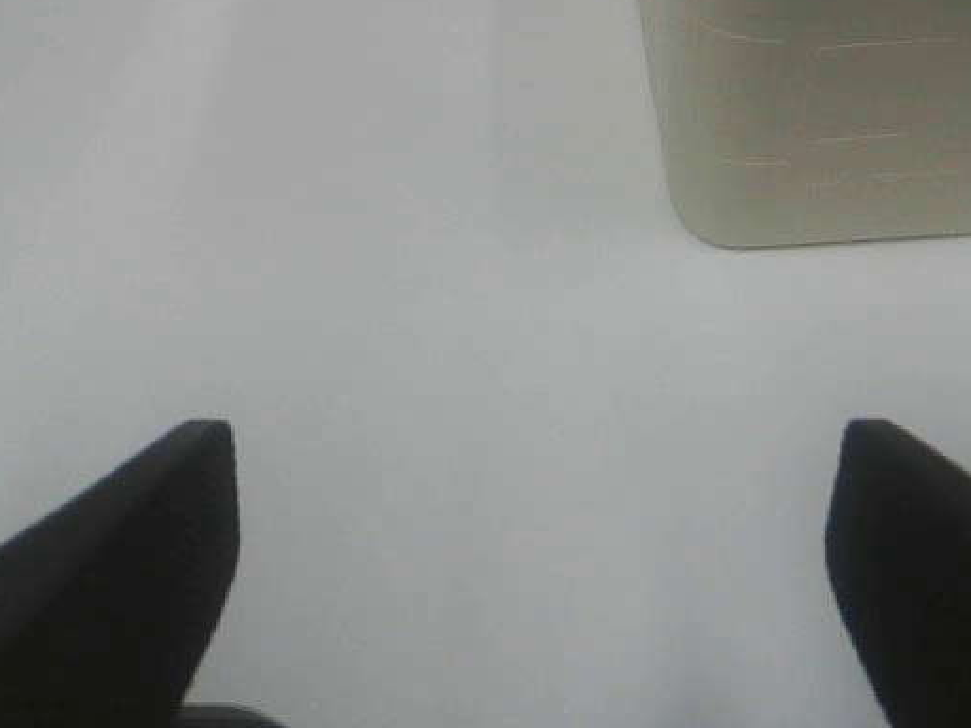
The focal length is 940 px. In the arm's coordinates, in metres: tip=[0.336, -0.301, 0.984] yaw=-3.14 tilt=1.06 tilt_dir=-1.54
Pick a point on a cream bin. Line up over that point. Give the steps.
Cream bin: pixel (873, 46)
Where the gripper would land: below the image
Error right in the image ≈ 0.116 m
Error up in the image ≈ 0.208 m
Image right, in the arm's axes = (cos(yaw), sin(yaw)) = (cos(-3.14), sin(-3.14)) = (-1.000, -0.002)
Image up, in the arm's axes = (-sin(yaw), cos(yaw)) = (0.002, -1.000)
Move = error right · image right + error up · image up = 0.116 · (-1.000, -0.002) + 0.208 · (0.002, -1.000) = (-0.116, -0.208) m
New position = tip + move = (0.336, -0.301) + (-0.116, -0.208) = (0.220, -0.509) m
Length of the move = √((-0.116)² + (-0.208)²) = 0.238 m
Lined up already (within 0.02 m)? 0.238 ≥ 0.02, so no
